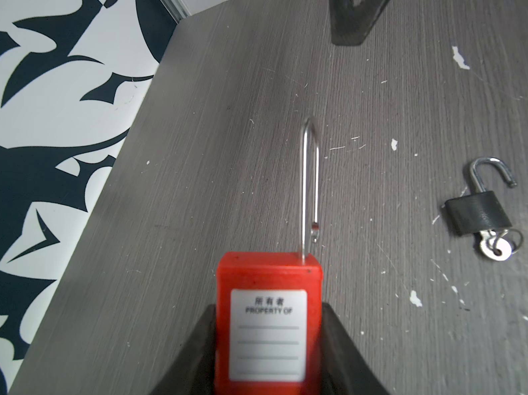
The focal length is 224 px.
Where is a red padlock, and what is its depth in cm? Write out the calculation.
Position in the image: (268, 273)
Edges: (221, 259), (317, 261)
Size in pixels = √((317 − 221)² + (261 − 259)²) = 96 px
Actual size ≈ 3.6 cm
Distance from the camera = focal length × actual size ÷ size in pixels = 224 × 3.6 ÷ 96 = 8.4 cm
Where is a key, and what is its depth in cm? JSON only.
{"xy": [498, 246], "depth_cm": 16.9}
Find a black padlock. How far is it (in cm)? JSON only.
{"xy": [477, 211], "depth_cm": 17.4}
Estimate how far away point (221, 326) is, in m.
0.079
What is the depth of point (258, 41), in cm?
40.6
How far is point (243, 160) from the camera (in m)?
0.312
